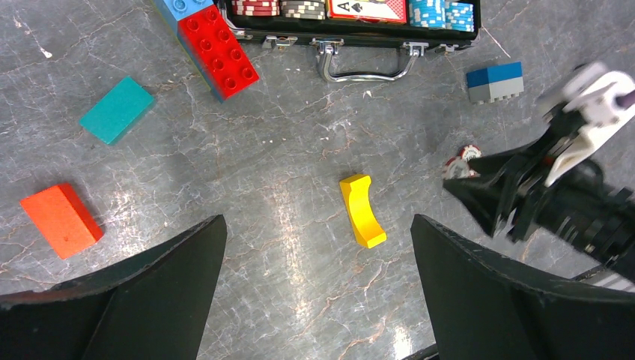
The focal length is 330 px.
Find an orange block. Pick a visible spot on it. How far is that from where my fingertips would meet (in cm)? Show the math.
Where the fingertips would meet: at (318, 221), depth ≈ 14.9 cm
Orange block: at (58, 213), depth ≈ 23.4 cm
Forward = object depth - fingertip depth = 23.4 - 14.9 = 8.5 cm
Right of the fingertips ≈ -19.1 cm
Down from the fingertips ≈ 0.5 cm
Straight-line distance = sqrt(forward^2 + right^2 + down^2) = sqrt(8.5^2 + (-19.1)^2 + 0.5^2) = 20.9 cm
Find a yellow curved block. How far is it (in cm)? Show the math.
Pixel: (369, 232)
Edge pixels: (353, 176), (373, 246)
Apparent span = sqrt((373 - 353)^2 + (246 - 176)^2) = 73 px
Real span ≈ 7.9 cm
Depth = focal length * real span / apparent span = 330 * 7.9 / 73 = 35.7 cm
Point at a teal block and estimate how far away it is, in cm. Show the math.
Pixel: (120, 109)
Edge pixels: (94, 134), (142, 88)
Apparent span = sqrt((142 - 94)^2 + (134 - 88)^2) = 66 px
Real span ≈ 4.9 cm
Depth = focal length * real span / apparent span = 330 * 4.9 / 66 = 24.5 cm
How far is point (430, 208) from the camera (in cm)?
41.2
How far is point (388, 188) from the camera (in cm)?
38.3
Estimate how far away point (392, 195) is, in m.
0.39
